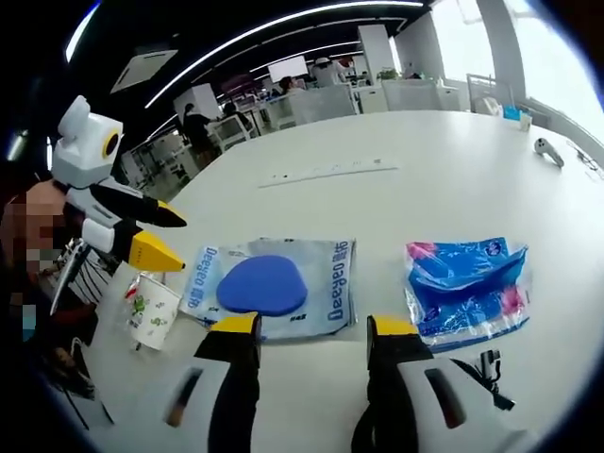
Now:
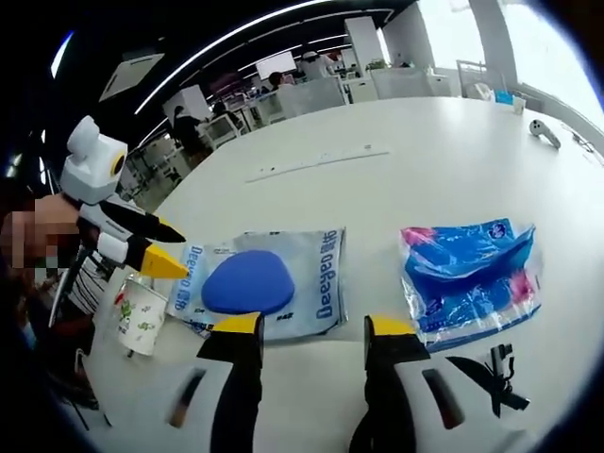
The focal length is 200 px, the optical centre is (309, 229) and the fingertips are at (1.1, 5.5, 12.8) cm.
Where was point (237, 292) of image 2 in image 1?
[251, 293]
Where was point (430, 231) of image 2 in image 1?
[432, 246]
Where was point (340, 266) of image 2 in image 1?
[350, 274]
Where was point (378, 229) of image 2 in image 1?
[386, 242]
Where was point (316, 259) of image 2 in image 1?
[329, 266]
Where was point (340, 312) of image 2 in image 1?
[351, 315]
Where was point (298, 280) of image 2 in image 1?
[311, 285]
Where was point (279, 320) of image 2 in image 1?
[293, 320]
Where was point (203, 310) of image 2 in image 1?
[217, 309]
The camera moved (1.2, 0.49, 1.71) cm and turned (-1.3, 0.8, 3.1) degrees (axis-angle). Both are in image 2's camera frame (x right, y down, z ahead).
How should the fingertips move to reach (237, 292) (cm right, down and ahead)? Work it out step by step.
Same point in image 1: (251, 293)
Lens distortion: too large to triangulate
Depth ≈ 18.5 cm
Right of the camera ≈ -7.3 cm
Down from the camera ≈ 6.3 cm
Offset = (right, down, depth) - fingertips = (-7.3, 6.3, 18.5) - (1.1, 5.5, 12.8) = (-8.4, 0.8, 5.7) cm
If I closed now, would that point be between the fingertips? no
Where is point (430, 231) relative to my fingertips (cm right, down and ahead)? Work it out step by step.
Same point in image 1: (432, 246)
Lens distortion: too large to triangulate
Depth ≈ 16.3 cm
Right of the camera ≈ 11.3 cm
Down from the camera ≈ 0.2 cm
Offset = (right, down, depth) - fingertips = (11.3, 0.2, 16.3) - (1.1, 5.5, 12.8) = (10.2, -5.3, 3.5) cm
If I closed now, would that point be between the fingertips? no
